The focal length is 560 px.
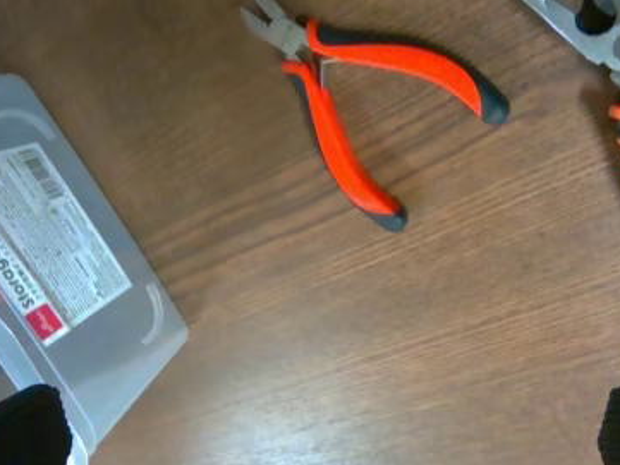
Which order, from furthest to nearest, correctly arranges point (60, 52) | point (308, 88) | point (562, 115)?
point (60, 52), point (308, 88), point (562, 115)

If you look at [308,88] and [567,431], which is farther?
[567,431]

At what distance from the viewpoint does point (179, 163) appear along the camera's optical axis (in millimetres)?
274

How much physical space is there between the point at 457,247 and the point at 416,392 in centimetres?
8.0

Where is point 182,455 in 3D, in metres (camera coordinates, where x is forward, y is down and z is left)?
(0.351, 0.137, 0.078)

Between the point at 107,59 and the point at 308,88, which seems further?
the point at 107,59

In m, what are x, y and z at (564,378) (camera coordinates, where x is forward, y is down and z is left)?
(0.242, 0.064, -0.112)

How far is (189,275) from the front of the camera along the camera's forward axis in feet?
0.975

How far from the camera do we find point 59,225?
0.259 meters

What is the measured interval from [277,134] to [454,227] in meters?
0.088

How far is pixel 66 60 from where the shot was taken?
0.904 ft

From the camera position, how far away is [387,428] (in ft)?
0.942

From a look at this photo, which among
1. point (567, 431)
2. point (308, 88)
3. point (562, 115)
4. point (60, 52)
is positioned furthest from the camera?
point (60, 52)

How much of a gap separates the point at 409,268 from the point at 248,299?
0.287ft

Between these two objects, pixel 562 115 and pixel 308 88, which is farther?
pixel 308 88

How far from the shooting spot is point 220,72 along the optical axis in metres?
0.248

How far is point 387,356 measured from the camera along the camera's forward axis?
0.889ft

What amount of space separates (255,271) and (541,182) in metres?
0.141

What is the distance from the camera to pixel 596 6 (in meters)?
0.181

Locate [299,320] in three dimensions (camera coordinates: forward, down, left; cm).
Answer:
(28.2, 4.4, 0.5)

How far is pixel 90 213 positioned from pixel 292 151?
11.0 centimetres

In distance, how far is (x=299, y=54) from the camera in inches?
8.76

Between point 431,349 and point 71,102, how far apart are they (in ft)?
0.710
